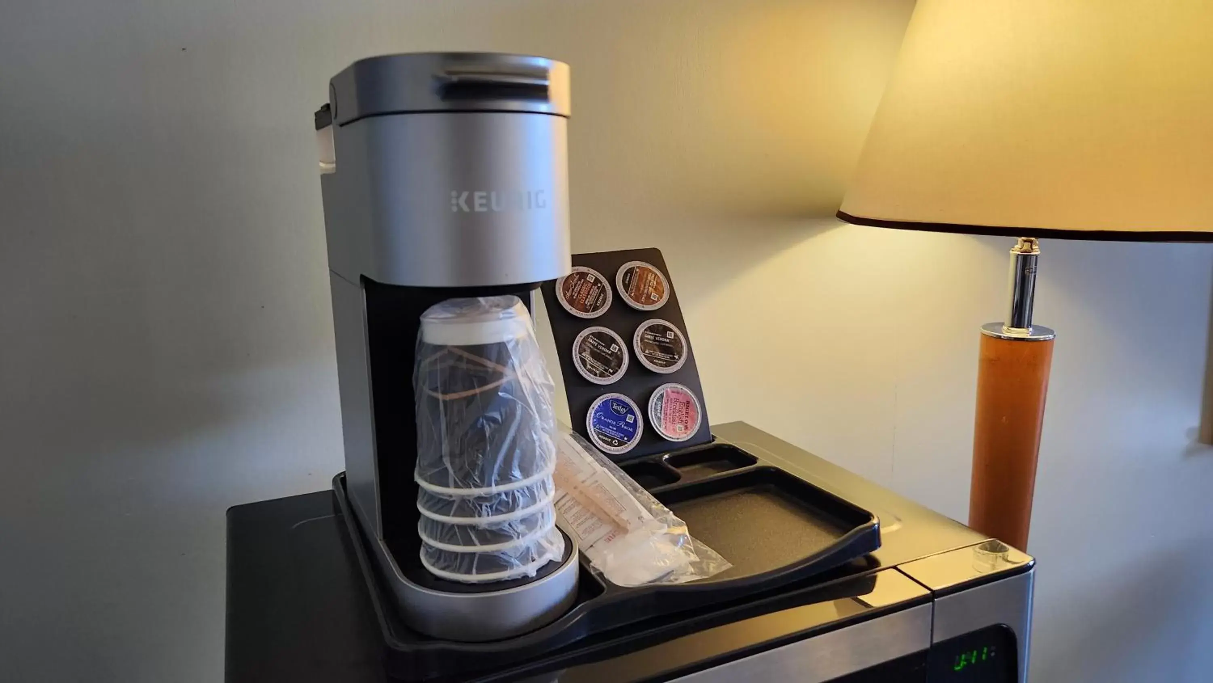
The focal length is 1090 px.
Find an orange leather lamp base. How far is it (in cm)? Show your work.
Pixel: (1008, 436)
Opposite edges: (998, 538), (1015, 341)
Apparent span = sqrt((1015 - 998)^2 + (538 - 341)^2) = 198 px
Physical span ≈ 17.1 cm
Depth = focal length * physical span / apparent span = 1090 * 17.1 / 198 = 94.1 cm
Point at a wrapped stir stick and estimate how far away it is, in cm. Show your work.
Pixel: (624, 522)
Opposite edges: (556, 462), (693, 580)
Apparent span = sqrt((693 - 556)^2 + (580 - 462)^2) = 181 px
Physical span ≈ 11.7 cm
Depth = focal length * physical span / apparent span = 1090 * 11.7 / 181 = 70.5 cm
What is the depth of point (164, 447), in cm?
89.2
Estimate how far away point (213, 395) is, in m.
0.897
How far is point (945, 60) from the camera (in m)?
0.881
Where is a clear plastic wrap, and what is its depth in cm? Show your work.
Pixel: (484, 442)
Opposite edges: (477, 298), (491, 580)
Apparent span = sqrt((491 - 477)^2 + (580 - 298)^2) = 282 px
Physical span ≈ 15.7 cm
Depth = focal length * physical span / apparent span = 1090 * 15.7 / 282 = 60.7 cm
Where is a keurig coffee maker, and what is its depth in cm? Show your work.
Pixel: (423, 247)
Opposite edges: (433, 636), (443, 53)
Apparent span = sqrt((443 - 433)^2 + (636 - 53)^2) = 583 px
Physical span ≈ 31.1 cm
Depth = focal length * physical span / apparent span = 1090 * 31.1 / 583 = 58.1 cm
